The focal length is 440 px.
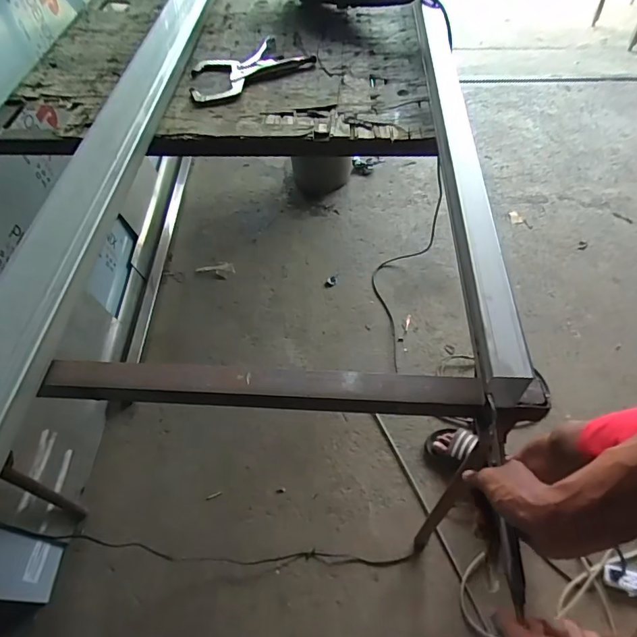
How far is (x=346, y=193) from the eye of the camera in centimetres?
191.2

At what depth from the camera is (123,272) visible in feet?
5.089

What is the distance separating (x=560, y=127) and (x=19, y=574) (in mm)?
2629

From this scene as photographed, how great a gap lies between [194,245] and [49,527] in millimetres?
1038

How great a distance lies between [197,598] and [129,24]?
146.4cm

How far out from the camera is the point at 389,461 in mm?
1268

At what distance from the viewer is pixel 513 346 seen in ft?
1.492

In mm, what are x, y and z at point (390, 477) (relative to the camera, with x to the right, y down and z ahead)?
(202, 447, 1243)

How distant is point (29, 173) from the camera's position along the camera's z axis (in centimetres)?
117.5

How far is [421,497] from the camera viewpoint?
4.011ft

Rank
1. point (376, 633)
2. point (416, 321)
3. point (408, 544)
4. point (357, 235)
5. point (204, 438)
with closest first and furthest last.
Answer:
point (376, 633) < point (408, 544) < point (204, 438) < point (416, 321) < point (357, 235)

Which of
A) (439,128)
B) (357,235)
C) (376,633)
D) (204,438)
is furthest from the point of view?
(357,235)

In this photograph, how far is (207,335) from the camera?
4.954 ft

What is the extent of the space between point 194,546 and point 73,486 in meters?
0.354

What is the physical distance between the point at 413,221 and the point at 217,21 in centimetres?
101.7

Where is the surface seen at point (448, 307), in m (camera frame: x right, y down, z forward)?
(0.463, -0.040, 1.578)

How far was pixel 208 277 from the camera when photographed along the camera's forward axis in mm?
1656

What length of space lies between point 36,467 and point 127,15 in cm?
118.6

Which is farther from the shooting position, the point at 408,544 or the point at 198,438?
the point at 198,438

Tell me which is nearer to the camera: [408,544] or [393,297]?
[408,544]

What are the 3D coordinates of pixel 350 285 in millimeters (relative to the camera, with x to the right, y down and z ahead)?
(117, -122, 1620)

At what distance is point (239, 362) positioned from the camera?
1500 millimetres

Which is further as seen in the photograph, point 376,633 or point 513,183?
point 513,183
